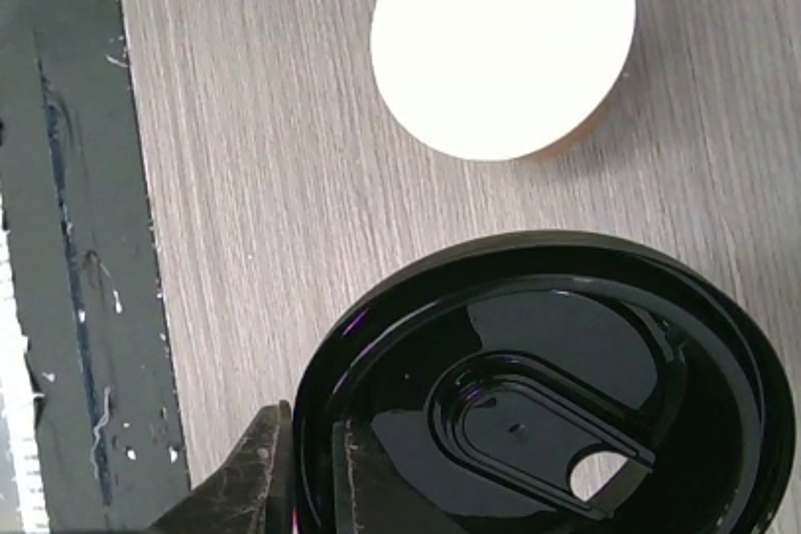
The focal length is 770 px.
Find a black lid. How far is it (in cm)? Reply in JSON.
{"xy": [514, 357], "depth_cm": 14.8}
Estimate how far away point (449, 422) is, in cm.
15.2
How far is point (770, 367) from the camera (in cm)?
13.0
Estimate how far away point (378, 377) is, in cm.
14.1
